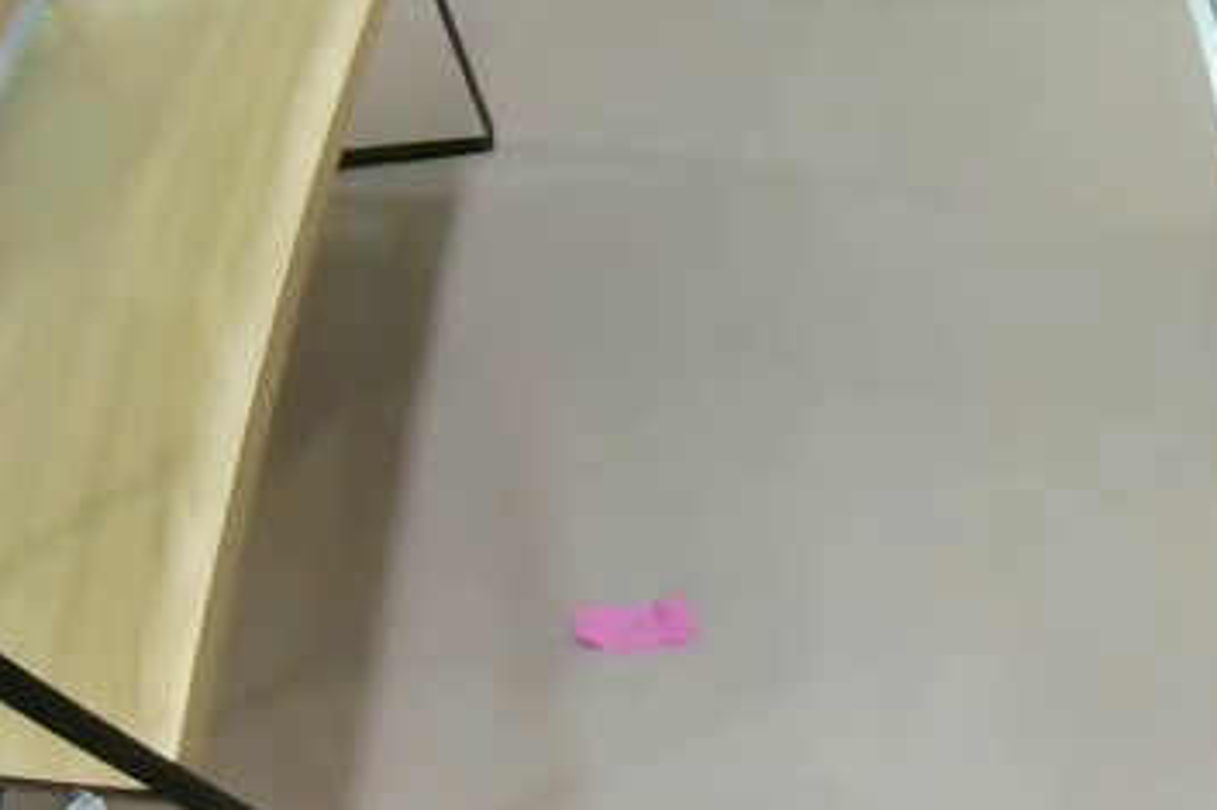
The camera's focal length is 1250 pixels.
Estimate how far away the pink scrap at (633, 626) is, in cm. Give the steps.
True span ≈ 5.1 cm
Edge pixels: (574, 632), (694, 621)
Span in the image = √((694 − 574)² + (632 − 621)²) = 121 px
Depth = focal length × true span / span in the image = 1250 × 5.1 / 121 = 52.7 cm
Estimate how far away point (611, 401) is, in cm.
57.5
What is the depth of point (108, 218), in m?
0.451
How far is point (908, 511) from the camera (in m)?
0.532
